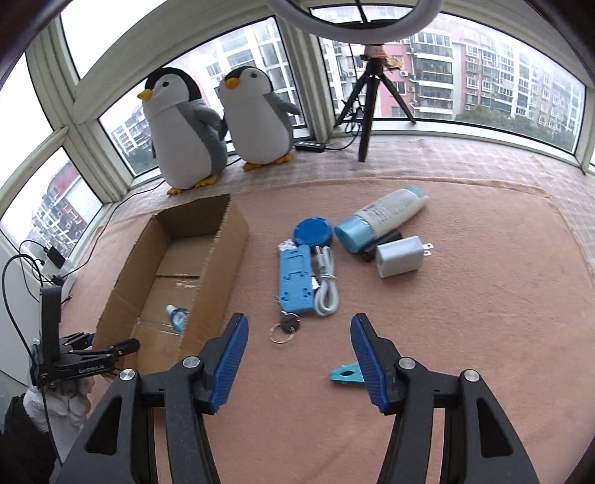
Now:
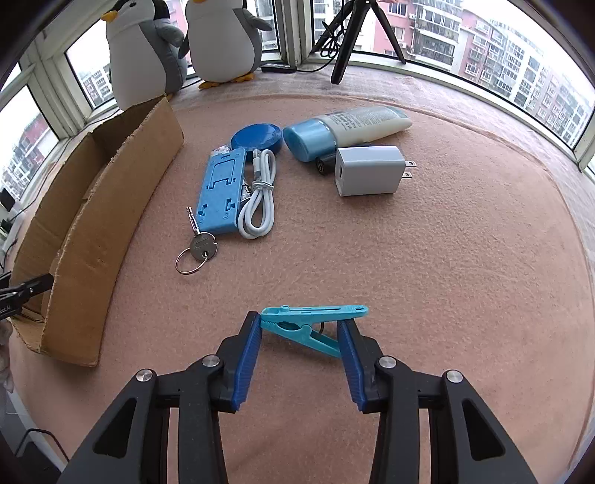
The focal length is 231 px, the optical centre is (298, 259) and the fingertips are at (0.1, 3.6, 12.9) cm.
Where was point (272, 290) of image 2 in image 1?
[343, 350]
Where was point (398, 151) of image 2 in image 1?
[418, 239]
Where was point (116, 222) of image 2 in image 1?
[214, 306]
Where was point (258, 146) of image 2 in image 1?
[317, 242]
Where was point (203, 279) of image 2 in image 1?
[292, 346]
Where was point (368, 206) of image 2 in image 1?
[401, 282]
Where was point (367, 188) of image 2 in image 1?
[400, 270]
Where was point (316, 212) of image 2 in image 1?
[366, 292]
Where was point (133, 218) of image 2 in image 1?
[223, 301]
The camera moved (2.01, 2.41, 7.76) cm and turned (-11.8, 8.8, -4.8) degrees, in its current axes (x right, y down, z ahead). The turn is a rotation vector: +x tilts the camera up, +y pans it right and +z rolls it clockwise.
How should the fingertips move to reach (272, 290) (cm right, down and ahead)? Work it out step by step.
Same point in image 1: (343, 350)
Lens distortion: too large to triangulate
Depth ≈ 14.1 cm
Right of the camera = (x - centre x) · depth / focal length = (272 - 298) · 14.1 / 231 = -1.6 cm
Down from the camera = (y - centre y) · depth / focal length = (290 - 259) · 14.1 / 231 = 1.9 cm
Offset = (right, down, depth) - fingertips = (-1.6, 1.9, 14.1) - (0.1, 3.6, 12.9) = (-1.7, -1.7, 1.2) cm
Is that point where the fingertips would close? no
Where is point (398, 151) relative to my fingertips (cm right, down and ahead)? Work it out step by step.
Same point in image 1: (418, 239)
Lens distortion: too large to triangulate
Depth ≈ 14.2 cm
Right of the camera ≈ 7.2 cm
Down from the camera ≈ -7.8 cm
Offset = (right, down, depth) - fingertips = (7.2, -7.8, 14.2) - (0.1, 3.6, 12.9) = (7.1, -11.4, 1.3) cm
Is that point where the fingertips would close? no
